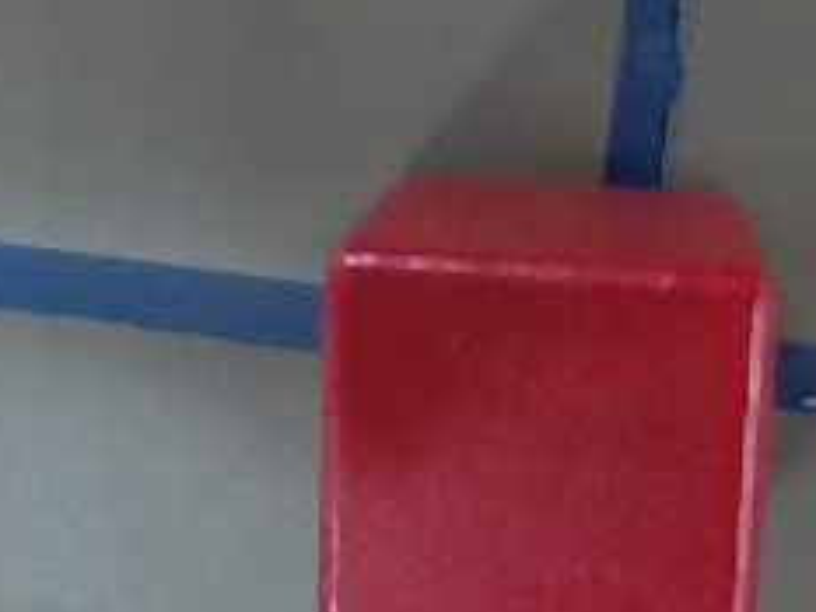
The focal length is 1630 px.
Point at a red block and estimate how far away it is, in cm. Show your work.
Position in the image: (544, 354)
Edges: (326, 423), (770, 448)
Span in the image = √((770 − 326)² + (448 − 423)²) = 445 px
True span ≈ 5.0 cm
Depth = focal length × true span ÷ span in the image = 1630 × 5.0 ÷ 445 = 18.3 cm
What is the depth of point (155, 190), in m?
0.234
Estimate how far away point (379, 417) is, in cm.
18.5
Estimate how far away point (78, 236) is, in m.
0.236
